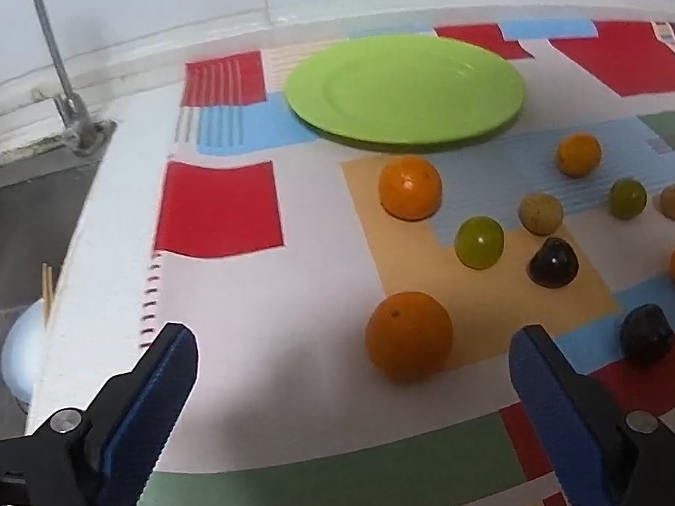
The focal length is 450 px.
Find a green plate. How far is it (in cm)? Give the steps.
Location: (388, 88)
Opposite edges: (284, 90), (523, 90)
Size in the image = 523 - 284 = 239 px
Actual size ~ 21.6 cm
Distance from the camera = focal length * actual size / size in the image = 450 * 21.6 / 239 = 40.7 cm
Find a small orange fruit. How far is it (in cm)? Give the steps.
Location: (409, 327)
Opposite edges: (376, 307), (442, 365)
Size in the image = sqrt((442 - 376)**2 + (365 - 307)**2) = 88 px
Actual size ~ 4.0 cm
Distance from the camera = focal length * actual size / size in the image = 450 * 4.0 / 88 = 20.5 cm
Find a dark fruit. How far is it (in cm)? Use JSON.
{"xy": [551, 268], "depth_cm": 22.6}
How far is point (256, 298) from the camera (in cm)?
24.6
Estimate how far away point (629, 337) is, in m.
0.190
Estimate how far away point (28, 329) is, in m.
0.382
